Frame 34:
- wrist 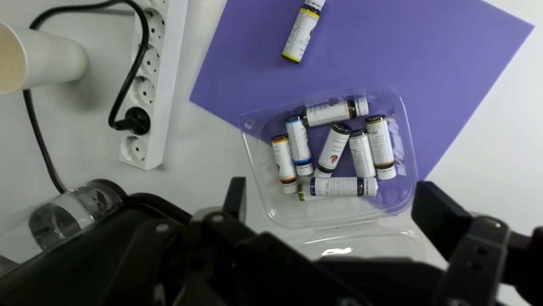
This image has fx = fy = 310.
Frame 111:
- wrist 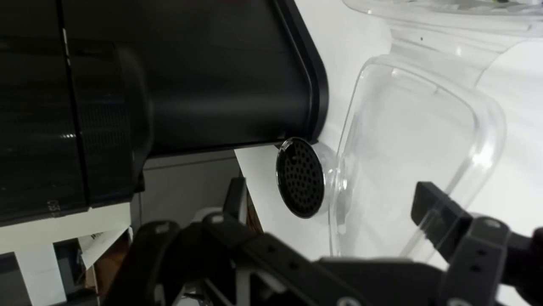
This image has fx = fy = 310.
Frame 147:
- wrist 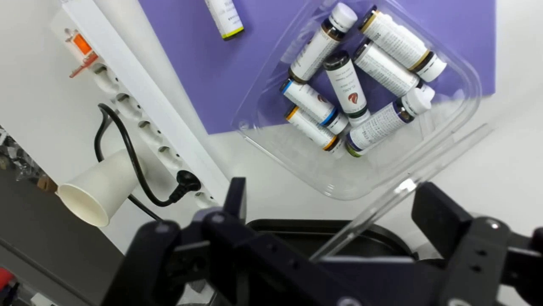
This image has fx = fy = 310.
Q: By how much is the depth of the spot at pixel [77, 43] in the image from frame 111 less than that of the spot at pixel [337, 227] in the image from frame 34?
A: 21.0 cm
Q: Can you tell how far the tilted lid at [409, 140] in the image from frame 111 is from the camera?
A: 26.2 cm
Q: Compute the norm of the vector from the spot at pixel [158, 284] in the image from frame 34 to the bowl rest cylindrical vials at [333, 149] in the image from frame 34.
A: 31.5 cm
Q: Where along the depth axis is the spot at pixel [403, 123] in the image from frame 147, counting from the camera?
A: 27.6 cm
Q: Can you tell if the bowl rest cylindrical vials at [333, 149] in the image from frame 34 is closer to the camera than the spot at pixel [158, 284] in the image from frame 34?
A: no
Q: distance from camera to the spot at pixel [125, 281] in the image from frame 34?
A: 8.4 cm
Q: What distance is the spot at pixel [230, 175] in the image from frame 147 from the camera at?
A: 47.1 cm
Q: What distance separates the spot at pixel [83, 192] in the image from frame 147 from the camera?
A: 47.8 cm
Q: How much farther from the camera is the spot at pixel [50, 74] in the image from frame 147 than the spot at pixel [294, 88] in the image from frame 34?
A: 7.7 cm
